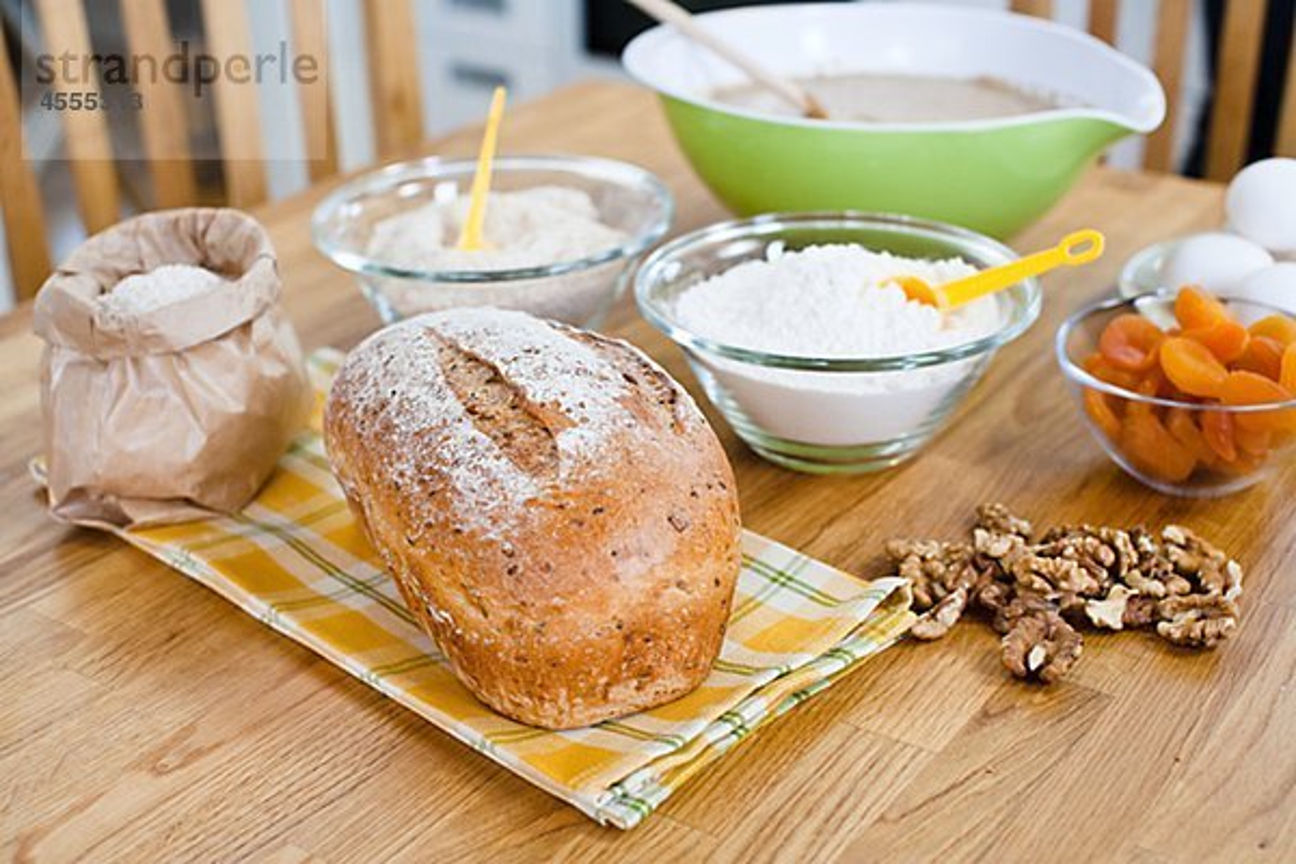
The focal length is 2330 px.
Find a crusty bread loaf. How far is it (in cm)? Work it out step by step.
Location: (541, 508)
Endpoints: (381, 331), (696, 685)
Apparent size = sqrt((696 - 381)**2 + (685 - 331)**2) = 474 px
Actual size ~ 19.7 cm
Distance = focal length * actual size / apparent size = 2330 * 19.7 / 474 = 96.8 cm
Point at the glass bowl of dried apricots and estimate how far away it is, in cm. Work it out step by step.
Location: (1186, 387)
Endpoints: (1057, 340), (1294, 430)
Apparent size = sqrt((1294 - 1057)**2 + (430 - 340)**2) = 254 px
Actual size ~ 12.1 cm
Distance = focal length * actual size / apparent size = 2330 * 12.1 / 254 = 111.0 cm
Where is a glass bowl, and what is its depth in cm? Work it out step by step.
Location: (821, 385)
Endpoints: (644, 316), (986, 363)
Apparent size = sqrt((986 - 644)**2 + (363 - 316)**2) = 345 px
Actual size ~ 16.8 cm
Distance = focal length * actual size / apparent size = 2330 * 16.8 / 345 = 113.5 cm
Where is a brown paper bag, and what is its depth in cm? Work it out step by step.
Location: (167, 374)
Endpoints: (128, 523), (210, 210)
Apparent size = sqrt((210 - 128)**2 + (523 - 210)**2) = 324 px
Actual size ~ 15.2 cm
Distance = focal length * actual size / apparent size = 2330 * 15.2 / 324 = 109.3 cm
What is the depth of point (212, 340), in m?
1.089
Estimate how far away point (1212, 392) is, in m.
1.084
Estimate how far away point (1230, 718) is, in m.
0.974
